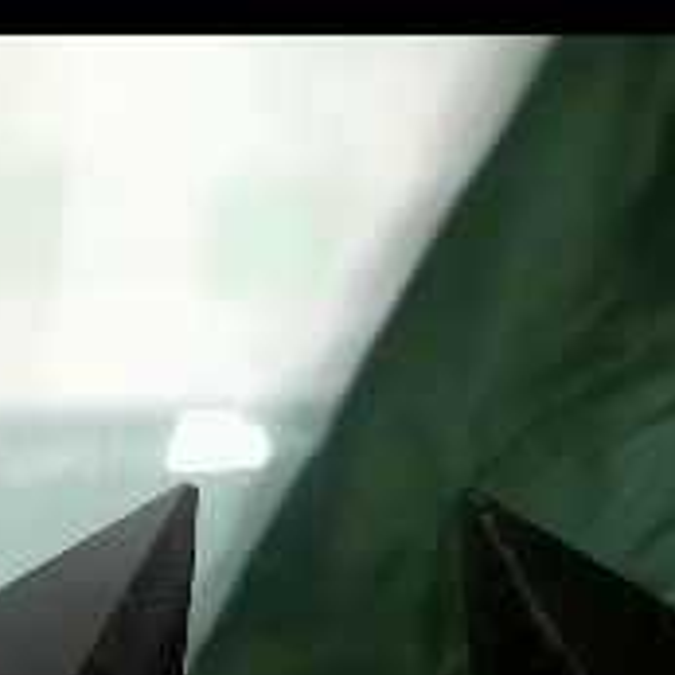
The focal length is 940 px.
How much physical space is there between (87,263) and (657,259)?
21.9 centimetres

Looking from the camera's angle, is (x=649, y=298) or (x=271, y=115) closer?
(x=271, y=115)

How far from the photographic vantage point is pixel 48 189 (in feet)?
0.770

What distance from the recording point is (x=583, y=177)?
320mm

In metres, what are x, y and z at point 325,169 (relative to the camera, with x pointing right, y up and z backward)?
(-0.003, 0.048, -0.270)

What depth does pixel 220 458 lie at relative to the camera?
0.304 m

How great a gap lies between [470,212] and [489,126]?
0.028m

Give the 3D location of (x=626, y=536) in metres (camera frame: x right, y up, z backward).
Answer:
(0.140, -0.096, -0.448)

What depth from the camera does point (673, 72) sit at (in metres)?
0.315

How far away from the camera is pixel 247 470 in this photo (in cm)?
31.2

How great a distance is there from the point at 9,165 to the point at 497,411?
204mm

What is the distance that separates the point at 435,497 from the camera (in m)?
0.365

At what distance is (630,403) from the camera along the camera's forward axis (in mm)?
397

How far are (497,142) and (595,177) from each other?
0.047 meters

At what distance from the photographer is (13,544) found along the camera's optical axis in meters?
0.282

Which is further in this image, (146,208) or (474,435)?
(474,435)

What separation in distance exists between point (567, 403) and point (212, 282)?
0.172 m

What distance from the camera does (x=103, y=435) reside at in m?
0.278

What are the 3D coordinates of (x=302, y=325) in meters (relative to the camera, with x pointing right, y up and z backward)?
(-0.011, 0.004, -0.294)

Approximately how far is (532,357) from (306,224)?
0.391 ft
